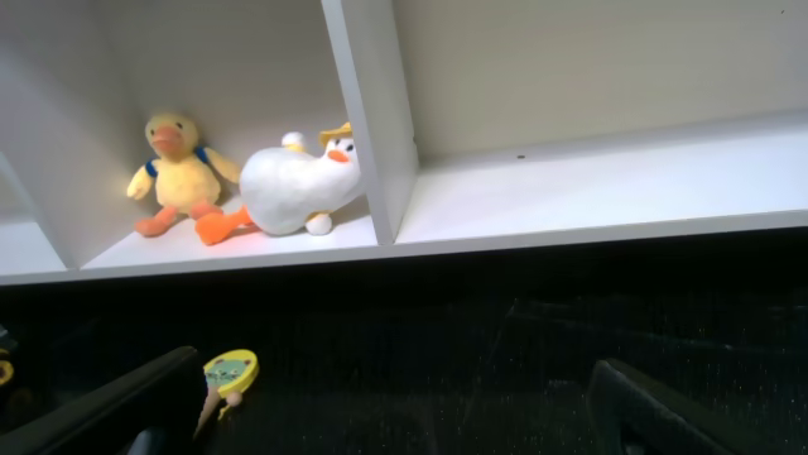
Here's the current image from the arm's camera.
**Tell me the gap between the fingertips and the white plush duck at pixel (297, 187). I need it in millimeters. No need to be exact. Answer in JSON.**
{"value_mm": 265}

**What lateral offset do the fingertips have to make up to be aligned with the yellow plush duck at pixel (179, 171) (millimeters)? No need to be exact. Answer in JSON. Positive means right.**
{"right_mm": -243}

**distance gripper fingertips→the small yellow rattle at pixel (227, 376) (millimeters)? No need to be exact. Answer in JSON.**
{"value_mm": 287}

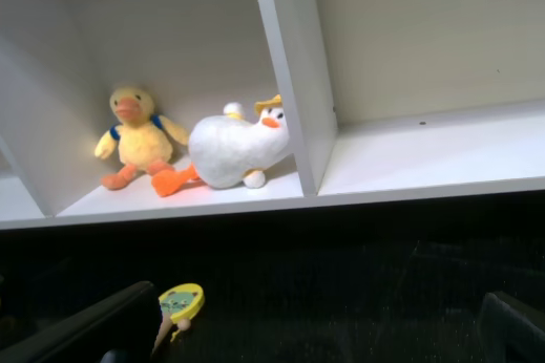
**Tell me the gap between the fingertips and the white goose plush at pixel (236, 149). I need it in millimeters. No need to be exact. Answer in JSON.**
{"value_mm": 264}

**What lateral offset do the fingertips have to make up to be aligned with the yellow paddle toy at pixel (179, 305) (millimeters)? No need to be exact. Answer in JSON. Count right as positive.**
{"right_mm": -144}

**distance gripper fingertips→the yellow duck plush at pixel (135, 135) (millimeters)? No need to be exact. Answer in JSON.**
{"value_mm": 425}

